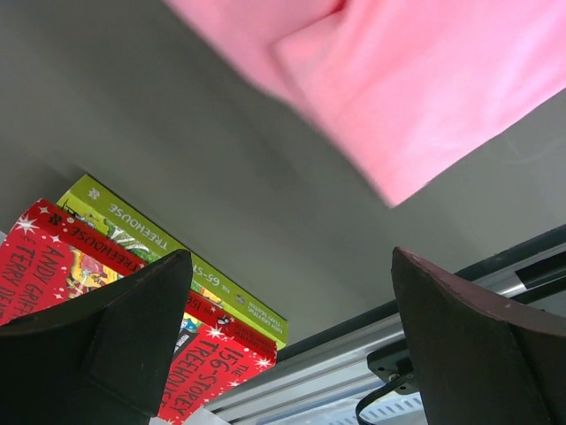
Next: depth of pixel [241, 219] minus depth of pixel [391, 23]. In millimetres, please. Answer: roughly 77 millimetres
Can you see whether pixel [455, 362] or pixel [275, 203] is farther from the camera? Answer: pixel [275, 203]
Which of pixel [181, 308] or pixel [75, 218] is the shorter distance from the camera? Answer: pixel [181, 308]
